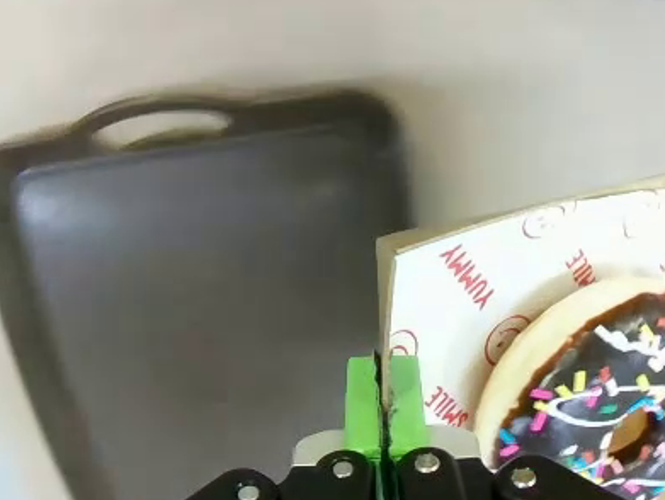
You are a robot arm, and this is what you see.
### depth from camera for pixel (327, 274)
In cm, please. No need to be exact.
38 cm.

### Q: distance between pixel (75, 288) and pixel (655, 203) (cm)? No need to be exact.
36 cm.

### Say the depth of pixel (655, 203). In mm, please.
145 mm.

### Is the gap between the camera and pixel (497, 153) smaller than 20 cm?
No.

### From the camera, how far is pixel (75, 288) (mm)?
394 mm.

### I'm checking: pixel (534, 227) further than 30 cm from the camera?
No.

